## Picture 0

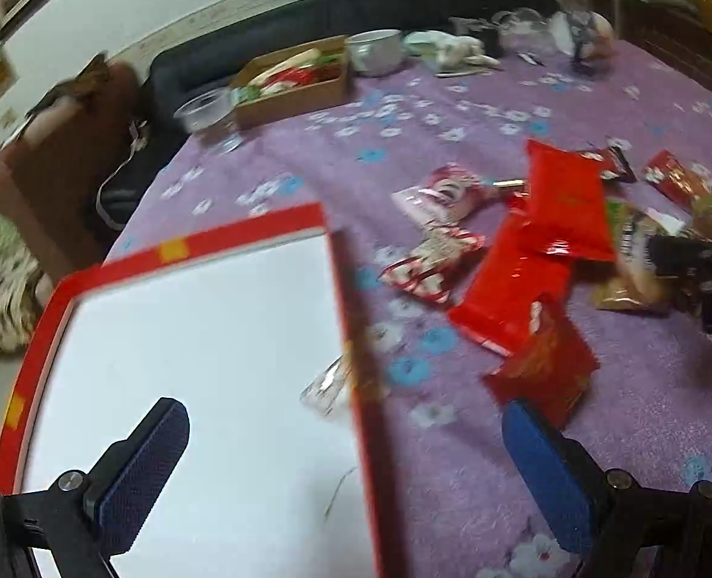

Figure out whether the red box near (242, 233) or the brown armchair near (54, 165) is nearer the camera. The red box
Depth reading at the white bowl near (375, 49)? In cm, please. 47.2 centimeters
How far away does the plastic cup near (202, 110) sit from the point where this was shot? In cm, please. 39.6 centimeters
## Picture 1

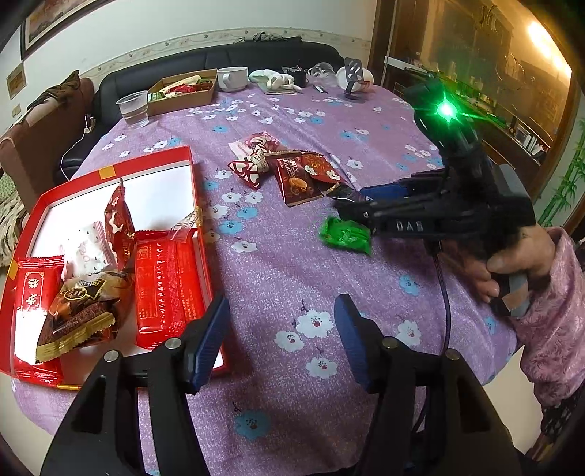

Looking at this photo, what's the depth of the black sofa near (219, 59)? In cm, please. 108.4 centimeters
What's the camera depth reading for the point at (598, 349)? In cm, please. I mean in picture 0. 17.2 centimeters
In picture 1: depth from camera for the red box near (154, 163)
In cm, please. 25.1 centimeters
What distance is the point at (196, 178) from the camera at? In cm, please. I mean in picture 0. 39.6 centimeters
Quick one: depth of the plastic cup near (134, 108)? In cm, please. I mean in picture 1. 33.8 centimeters
